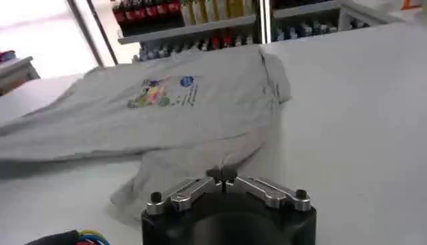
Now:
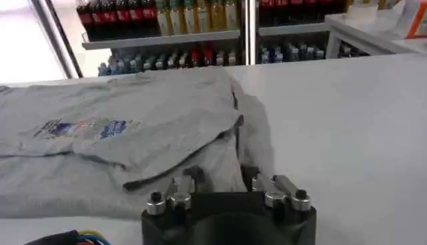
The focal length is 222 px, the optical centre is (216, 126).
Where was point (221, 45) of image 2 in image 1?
[238, 31]
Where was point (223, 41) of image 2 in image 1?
[240, 27]
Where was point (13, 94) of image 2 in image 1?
[91, 79]
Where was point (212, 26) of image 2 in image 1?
[230, 13]
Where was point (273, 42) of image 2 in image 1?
[288, 23]
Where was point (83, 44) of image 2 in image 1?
[119, 39]
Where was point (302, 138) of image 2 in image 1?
[298, 86]
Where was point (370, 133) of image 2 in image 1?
[345, 80]
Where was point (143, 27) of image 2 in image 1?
[169, 20]
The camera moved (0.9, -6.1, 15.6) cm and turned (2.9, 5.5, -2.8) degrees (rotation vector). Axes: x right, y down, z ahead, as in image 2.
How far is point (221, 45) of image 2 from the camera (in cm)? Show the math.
Match in image 1: (238, 31)
Lens distortion: small
Corrected for the turn = (238, 31) rotated by (-2.9, -5.5, 2.8) degrees = (221, 45)
Shift in x = 221 − 221 = 0 px, too small to triangulate
Depth ≈ 137.9 cm
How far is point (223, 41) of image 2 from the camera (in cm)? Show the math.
Match in image 1: (240, 27)
Lens distortion: small
Corrected for the turn = (240, 27) rotated by (-2.9, -5.5, 2.8) degrees = (223, 42)
Shift in y = 42 − 41 = 1 px, too small to triangulate
Depth ≈ 136.8 cm
